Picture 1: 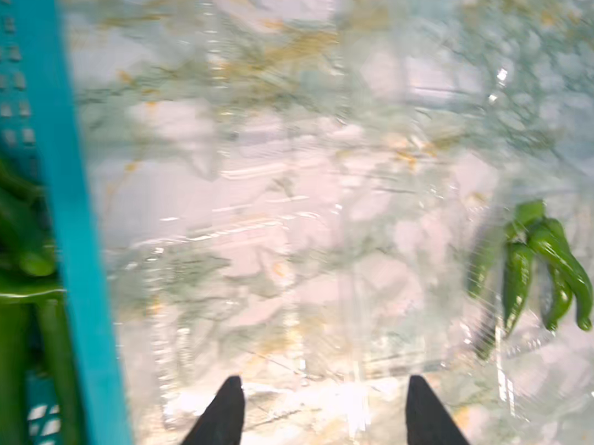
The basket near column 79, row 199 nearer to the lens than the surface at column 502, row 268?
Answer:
Yes.
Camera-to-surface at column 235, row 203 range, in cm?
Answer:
26.4cm.
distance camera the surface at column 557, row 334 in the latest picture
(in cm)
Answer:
36.7cm.
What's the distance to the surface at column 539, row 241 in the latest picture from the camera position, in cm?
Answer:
32.4cm.
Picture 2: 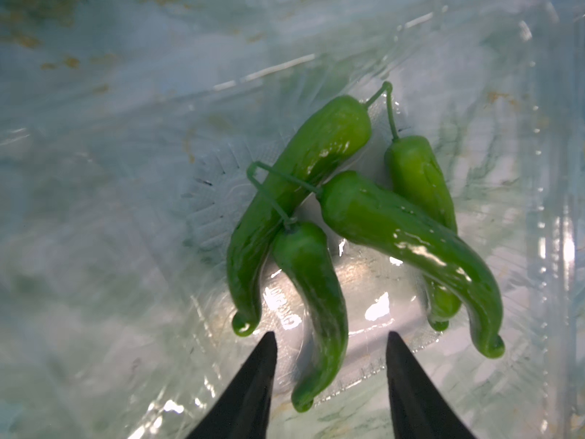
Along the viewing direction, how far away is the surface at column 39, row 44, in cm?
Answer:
8.6cm.
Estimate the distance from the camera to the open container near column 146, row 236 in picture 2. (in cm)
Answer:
10.6cm.
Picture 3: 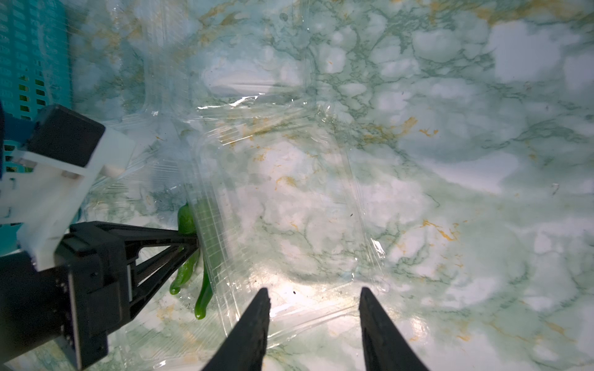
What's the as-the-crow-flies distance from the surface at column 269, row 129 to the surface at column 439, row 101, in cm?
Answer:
15.0cm.
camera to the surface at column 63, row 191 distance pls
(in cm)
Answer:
13.5cm.
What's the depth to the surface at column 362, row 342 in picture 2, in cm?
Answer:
13.5cm.
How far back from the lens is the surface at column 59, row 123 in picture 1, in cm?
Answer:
13.9cm.
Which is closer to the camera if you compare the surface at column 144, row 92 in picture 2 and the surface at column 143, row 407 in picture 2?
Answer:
The surface at column 144, row 92 in picture 2.
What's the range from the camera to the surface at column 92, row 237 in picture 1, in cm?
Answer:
14.6cm.
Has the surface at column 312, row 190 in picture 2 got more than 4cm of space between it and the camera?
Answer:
Yes.
